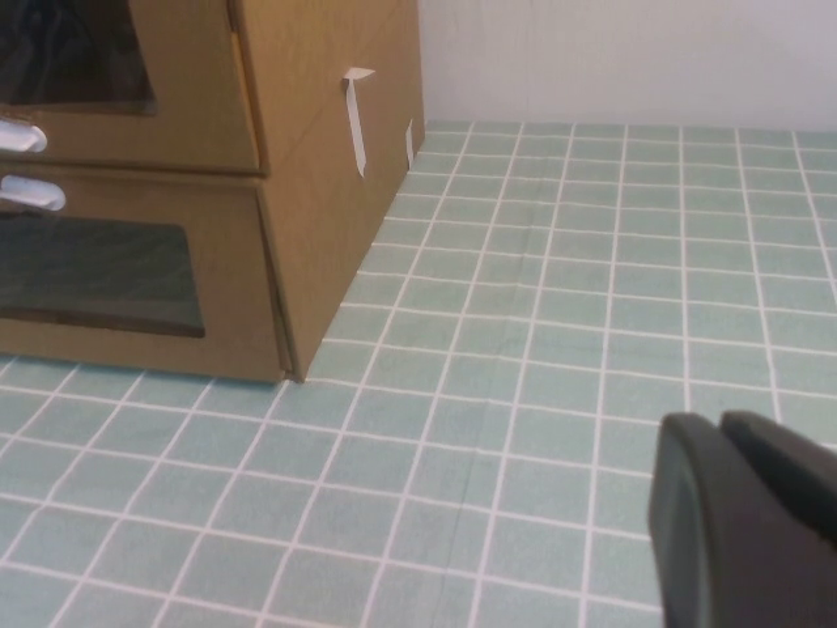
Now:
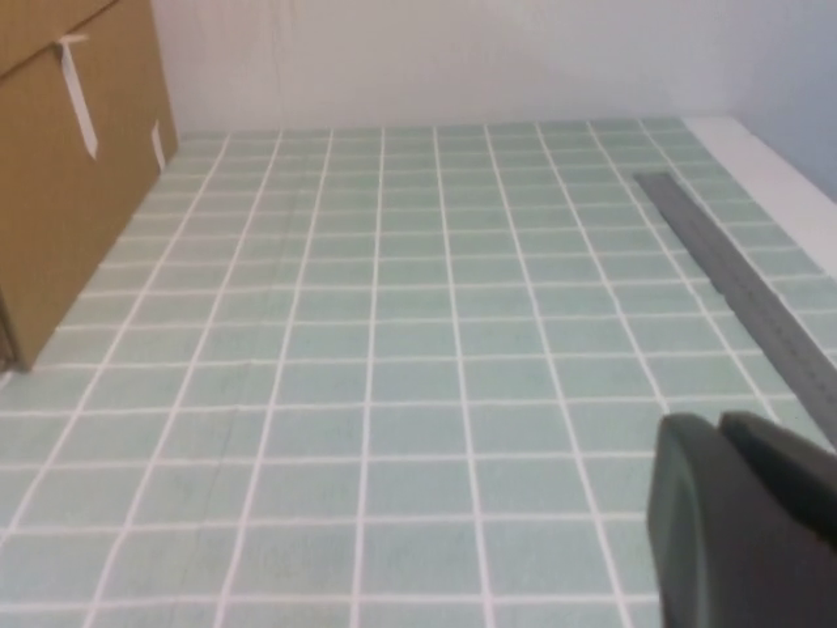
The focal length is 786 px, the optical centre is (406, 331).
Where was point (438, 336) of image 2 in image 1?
[671, 399]
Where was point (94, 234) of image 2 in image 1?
[355, 246]
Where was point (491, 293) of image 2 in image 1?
[729, 354]
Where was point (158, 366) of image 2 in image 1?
[408, 394]
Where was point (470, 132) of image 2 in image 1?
[720, 139]
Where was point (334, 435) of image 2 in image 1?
[564, 497]
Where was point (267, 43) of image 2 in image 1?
[521, 38]
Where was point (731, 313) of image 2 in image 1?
out of view
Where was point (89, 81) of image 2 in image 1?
[365, 105]
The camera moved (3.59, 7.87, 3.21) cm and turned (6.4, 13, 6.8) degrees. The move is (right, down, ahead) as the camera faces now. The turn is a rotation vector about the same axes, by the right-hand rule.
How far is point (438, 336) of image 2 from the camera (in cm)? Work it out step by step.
Same point in image 1: (671, 399)
Lens distortion: small
Corrected for the turn = (671, 399) rotated by (-6.4, -13, -6.8) degrees = (497, 463)
Disparity in y = 463 − 336 = 127 px
Pixels from centre = 463 − 331 = 132 px
Depth = (focal length × move down − pixels from centre × move ahead) / disparity = (786 × 7.87 − 132 × 3.21) / 127 = (6185.82 − 423.72) / 127 = 5762.1 / 127 = 45.4 cm
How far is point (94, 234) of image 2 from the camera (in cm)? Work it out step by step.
Same point in image 1: (355, 246)
Lens distortion: small
Corrected for the turn = (355, 246) rotated by (-6.4, -13, -6.8) degrees = (166, 350)
Disparity in y = 350 − 234 = 116 px
Pixels from centre = 350 − 331 = 19 px
Depth = (focal length × move down − pixels from centre × move ahead) / disparity = (786 × 7.87 − 19 × 3.21) / 116 = (6185.82 − 60.99) / 116 = 6124.83 / 116 = 52.8 cm
